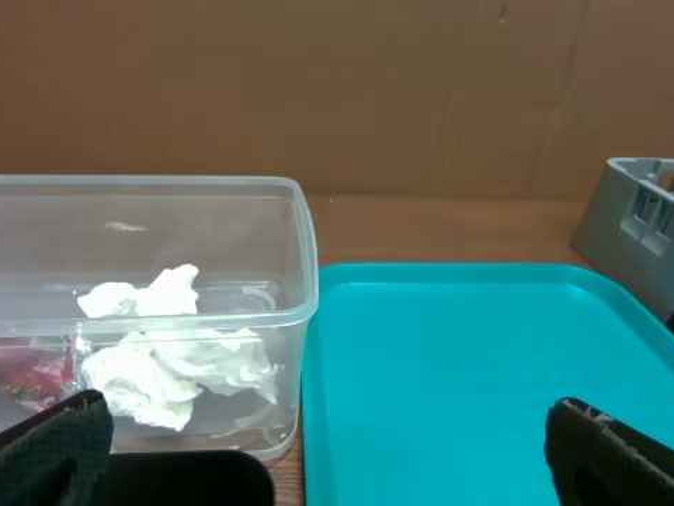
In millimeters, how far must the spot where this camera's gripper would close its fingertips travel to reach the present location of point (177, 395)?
198

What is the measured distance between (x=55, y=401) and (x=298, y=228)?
183 mm

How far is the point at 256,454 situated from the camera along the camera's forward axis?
26.6 centimetres

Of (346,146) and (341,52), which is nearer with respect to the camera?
(341,52)

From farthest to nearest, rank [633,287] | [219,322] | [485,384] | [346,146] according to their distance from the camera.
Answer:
1. [346,146]
2. [633,287]
3. [485,384]
4. [219,322]

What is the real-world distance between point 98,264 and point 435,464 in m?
0.317

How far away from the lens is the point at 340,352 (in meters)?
0.359

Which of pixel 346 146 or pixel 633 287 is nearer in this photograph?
pixel 633 287

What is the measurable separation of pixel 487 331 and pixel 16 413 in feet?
1.135

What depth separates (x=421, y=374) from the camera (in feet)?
1.125

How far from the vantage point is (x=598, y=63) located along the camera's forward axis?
0.557m

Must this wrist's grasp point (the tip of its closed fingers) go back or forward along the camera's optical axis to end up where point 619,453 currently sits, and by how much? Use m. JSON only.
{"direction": "back", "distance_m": 0.022}

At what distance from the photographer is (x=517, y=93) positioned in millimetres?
568

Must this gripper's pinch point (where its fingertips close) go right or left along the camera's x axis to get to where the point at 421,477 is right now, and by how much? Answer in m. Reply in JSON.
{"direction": "right", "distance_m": 0.052}

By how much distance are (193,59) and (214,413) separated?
0.425m

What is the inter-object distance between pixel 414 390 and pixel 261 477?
0.472 ft

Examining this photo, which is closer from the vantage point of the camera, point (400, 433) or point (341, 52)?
point (400, 433)

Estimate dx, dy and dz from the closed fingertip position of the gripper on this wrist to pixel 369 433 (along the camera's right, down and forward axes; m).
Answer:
(0.023, 0.083, 0.199)

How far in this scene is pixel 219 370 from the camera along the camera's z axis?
0.864ft

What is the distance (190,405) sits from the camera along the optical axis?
0.875 ft

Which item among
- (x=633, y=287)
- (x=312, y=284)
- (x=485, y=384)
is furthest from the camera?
(x=633, y=287)

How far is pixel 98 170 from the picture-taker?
59.4 cm

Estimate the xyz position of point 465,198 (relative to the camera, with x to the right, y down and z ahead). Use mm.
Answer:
(179, -75, 640)

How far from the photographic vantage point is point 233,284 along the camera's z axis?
0.414 meters

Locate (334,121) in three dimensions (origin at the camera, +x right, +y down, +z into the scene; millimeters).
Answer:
(-3, -165, 573)

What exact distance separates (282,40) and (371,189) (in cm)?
21.6

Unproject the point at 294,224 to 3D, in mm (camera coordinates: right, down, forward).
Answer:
(-32, -22, 344)
